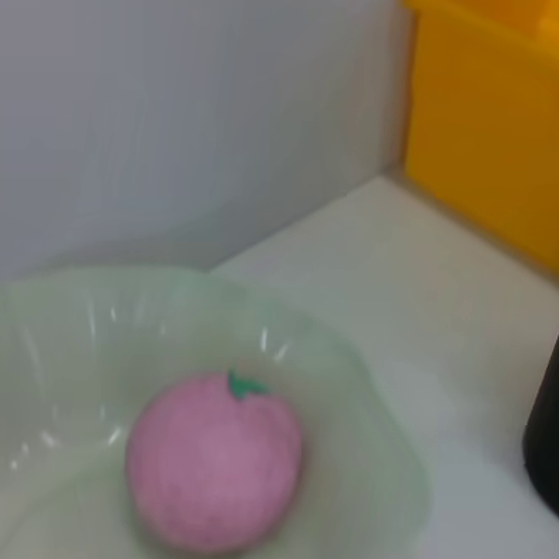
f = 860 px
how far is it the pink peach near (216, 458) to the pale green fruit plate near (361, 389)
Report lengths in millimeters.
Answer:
63
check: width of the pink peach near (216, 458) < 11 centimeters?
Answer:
Yes
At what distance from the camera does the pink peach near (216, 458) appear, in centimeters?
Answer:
29.7
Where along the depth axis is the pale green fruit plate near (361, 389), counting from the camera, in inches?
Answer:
13.0
